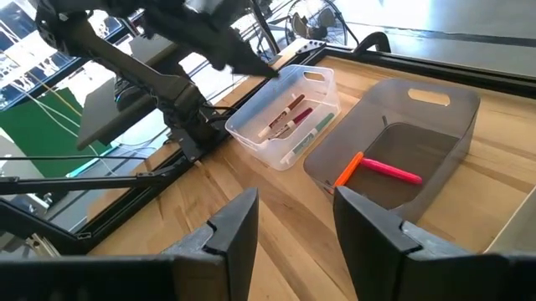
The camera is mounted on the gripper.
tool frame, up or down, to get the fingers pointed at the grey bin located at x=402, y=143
down
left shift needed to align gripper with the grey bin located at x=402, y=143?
no
